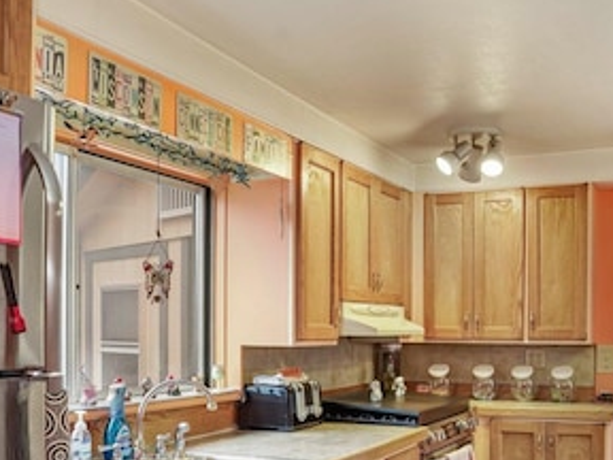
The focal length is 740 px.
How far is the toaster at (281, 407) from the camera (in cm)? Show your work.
Edges: (239, 405), (322, 406)
Real size ~ 36.5 cm
Size in pixels = sqrt((322 - 239)**2 + (406 - 405)**2) = 83 px
Distance = focal length * real size / size in pixels = 740 * 36.5 / 83 = 325.4 cm
